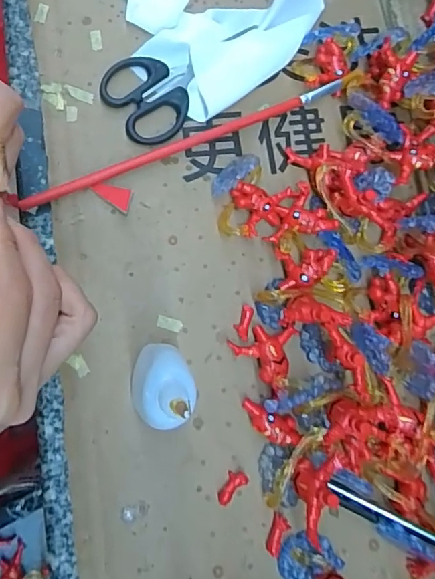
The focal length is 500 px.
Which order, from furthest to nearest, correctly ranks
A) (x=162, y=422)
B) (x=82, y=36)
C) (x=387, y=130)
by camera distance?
(x=387, y=130), (x=82, y=36), (x=162, y=422)

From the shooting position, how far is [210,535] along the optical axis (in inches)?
13.98

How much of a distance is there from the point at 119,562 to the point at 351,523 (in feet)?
0.487

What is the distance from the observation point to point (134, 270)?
0.341m

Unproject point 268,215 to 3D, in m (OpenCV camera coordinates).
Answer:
(0.032, -0.054, 0.354)

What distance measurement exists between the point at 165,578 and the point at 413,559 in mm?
155

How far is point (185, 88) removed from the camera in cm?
34.4

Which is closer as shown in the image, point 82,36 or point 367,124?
point 82,36

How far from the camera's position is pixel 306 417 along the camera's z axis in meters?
0.369

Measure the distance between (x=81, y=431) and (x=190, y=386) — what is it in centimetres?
9.6

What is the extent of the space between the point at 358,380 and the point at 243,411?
2.93 inches

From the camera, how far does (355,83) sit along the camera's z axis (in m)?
0.363

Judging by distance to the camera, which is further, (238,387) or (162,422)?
(238,387)

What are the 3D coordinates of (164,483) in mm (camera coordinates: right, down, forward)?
(-37, 115, 347)

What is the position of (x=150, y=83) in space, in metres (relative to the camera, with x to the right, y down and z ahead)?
(-0.048, -0.148, 0.335)

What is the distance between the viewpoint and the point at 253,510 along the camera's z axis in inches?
14.28

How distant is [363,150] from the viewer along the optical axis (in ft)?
1.190

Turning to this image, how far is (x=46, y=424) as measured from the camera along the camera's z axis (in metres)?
0.338

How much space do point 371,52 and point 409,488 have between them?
0.290 metres

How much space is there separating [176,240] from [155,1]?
0.176 m

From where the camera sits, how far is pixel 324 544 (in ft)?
1.225

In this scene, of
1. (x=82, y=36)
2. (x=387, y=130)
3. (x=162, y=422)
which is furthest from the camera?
(x=387, y=130)
